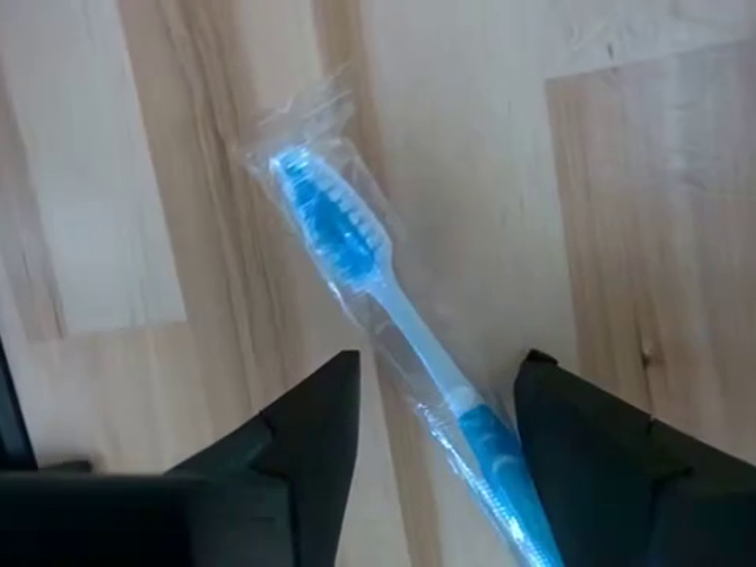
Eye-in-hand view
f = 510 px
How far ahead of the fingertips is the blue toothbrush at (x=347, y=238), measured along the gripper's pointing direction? Looks like 6mm.
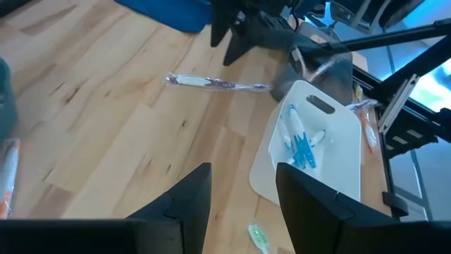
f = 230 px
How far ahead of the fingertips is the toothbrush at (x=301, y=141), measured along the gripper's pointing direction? Looks like 254mm.
